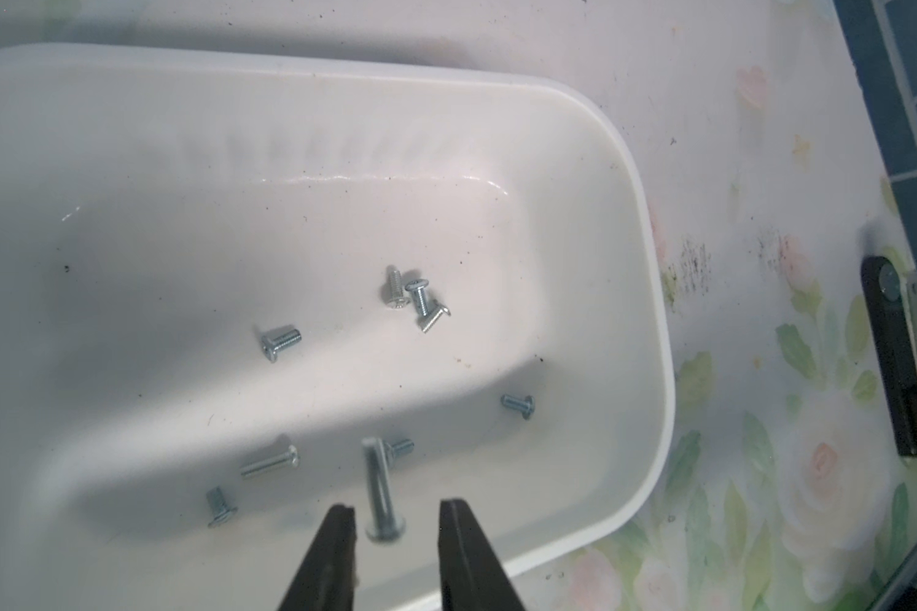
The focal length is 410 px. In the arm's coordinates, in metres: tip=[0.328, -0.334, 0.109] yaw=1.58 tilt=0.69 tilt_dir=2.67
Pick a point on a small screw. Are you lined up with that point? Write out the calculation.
Small screw: at (520, 404)
Going straight down, the gripper lands at: (323, 418)
Gap right in the picture ≈ 0.102 m
Gap up in the picture ≈ 0.000 m
Picture right, in the arm's axes = (cos(yaw), sin(yaw)) = (cos(1.58), sin(1.58)) = (-0.009, 1.000)
Picture up, in the arm's axes = (-sin(yaw), cos(yaw)) = (-1.000, -0.009)
Move = gap right × picture right + gap up × picture up = 0.102 × (-0.009, 1.000) + 0.000 × (-1.000, -0.009) = (-0.001, 0.102) m
Goal = tip + move = (0.328, -0.334) + (-0.001, 0.102) = (0.327, -0.232) m
Distance to move = √((-0.001)² + 0.102²) = 0.102 m
Lined up (within 0.02 m)? 0.102 ≥ 0.02, so no
